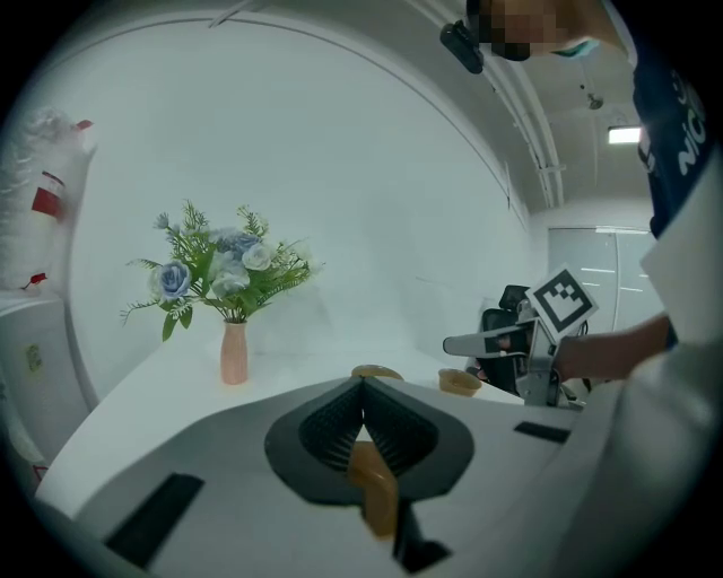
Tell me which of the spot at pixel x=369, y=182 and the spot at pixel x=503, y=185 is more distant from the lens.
The spot at pixel x=503, y=185
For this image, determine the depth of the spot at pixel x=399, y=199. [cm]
Approx. 60.9 cm
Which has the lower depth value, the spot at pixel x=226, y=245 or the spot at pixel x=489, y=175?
The spot at pixel x=226, y=245
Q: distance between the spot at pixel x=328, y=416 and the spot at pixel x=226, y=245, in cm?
Approx. 26.6 cm
